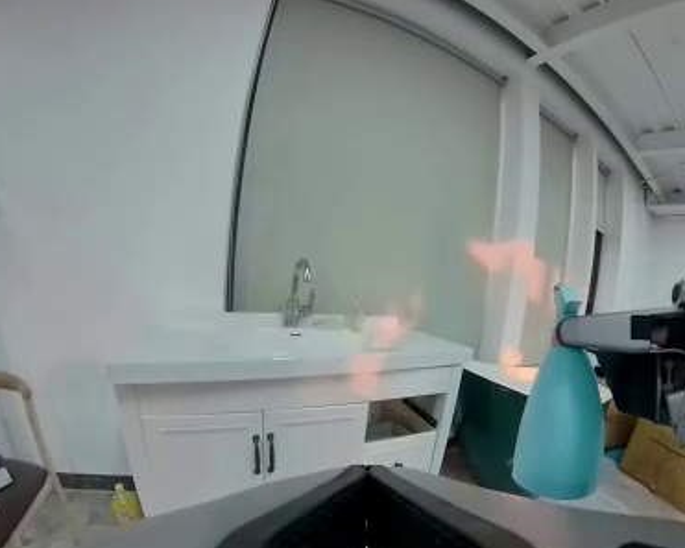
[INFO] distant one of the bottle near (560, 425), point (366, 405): point (366, 405)
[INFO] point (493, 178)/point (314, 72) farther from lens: point (493, 178)
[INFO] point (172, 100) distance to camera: 0.93m
